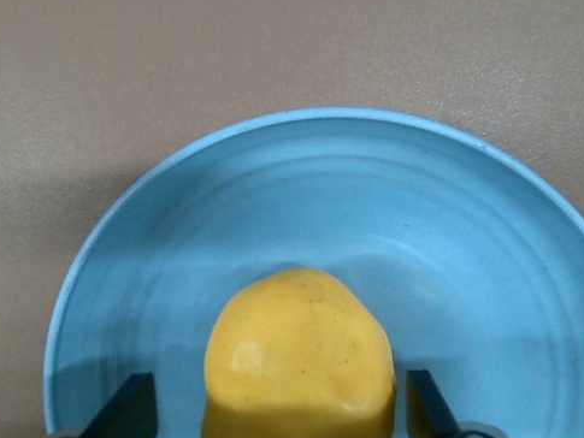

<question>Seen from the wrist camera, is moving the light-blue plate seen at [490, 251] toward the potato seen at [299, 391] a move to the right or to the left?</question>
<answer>left</answer>
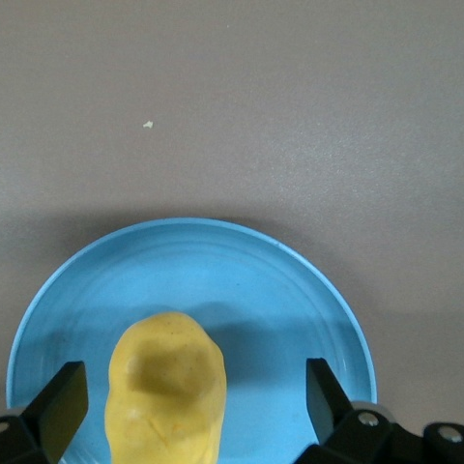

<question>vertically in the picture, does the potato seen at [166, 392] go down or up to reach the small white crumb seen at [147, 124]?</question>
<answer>up</answer>
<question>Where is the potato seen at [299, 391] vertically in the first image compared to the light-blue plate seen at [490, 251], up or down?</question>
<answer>down</answer>
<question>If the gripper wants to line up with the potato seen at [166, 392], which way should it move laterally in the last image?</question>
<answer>left</answer>
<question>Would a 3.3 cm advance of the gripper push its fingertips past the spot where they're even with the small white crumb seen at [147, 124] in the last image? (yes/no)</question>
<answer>no</answer>
